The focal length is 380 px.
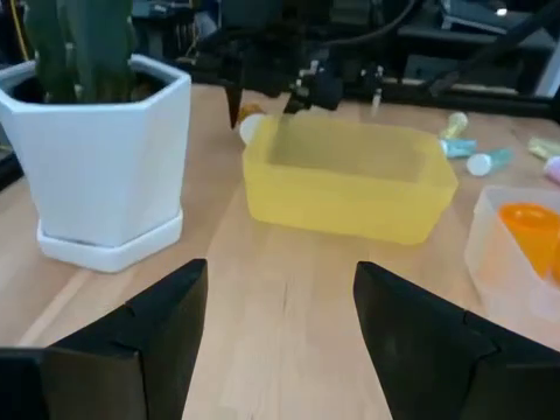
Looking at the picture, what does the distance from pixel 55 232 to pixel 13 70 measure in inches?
4.95

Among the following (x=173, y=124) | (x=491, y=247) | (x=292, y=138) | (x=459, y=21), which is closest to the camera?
(x=173, y=124)

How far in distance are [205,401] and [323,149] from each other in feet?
1.009

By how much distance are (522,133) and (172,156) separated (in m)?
0.569

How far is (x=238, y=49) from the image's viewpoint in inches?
16.11

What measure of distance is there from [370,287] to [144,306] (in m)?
0.053

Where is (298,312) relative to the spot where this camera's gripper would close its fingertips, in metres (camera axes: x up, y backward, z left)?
(-0.057, -0.176, -0.012)

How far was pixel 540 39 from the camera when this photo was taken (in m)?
0.890

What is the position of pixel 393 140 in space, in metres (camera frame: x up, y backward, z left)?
(0.078, -0.435, -0.126)

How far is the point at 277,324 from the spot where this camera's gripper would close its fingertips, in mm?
176

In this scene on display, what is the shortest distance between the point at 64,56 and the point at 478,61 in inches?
25.51

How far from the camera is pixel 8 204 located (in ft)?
1.171

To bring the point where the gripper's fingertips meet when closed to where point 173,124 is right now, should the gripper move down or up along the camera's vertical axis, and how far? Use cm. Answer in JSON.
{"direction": "up", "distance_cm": 8.4}

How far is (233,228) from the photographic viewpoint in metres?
0.363

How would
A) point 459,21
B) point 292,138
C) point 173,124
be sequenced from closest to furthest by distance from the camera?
point 173,124 < point 292,138 < point 459,21

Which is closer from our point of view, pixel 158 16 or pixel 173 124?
pixel 173 124

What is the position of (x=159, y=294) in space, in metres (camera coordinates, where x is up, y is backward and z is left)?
(-0.018, -0.079, 0.026)

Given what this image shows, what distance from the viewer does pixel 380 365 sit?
3.53 inches

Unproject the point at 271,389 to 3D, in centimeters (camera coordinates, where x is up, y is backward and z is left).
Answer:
(-11.1, -23.3, 0.6)

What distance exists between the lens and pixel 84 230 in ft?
0.928

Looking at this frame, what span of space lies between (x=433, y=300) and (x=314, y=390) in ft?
0.595

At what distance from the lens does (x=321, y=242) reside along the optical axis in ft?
1.173

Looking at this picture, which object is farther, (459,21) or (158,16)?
(158,16)

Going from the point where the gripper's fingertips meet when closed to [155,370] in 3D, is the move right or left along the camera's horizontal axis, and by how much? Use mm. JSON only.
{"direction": "left", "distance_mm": 23}

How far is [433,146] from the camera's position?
41.0cm

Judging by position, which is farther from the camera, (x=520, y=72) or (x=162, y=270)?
(x=520, y=72)

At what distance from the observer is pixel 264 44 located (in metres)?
0.392
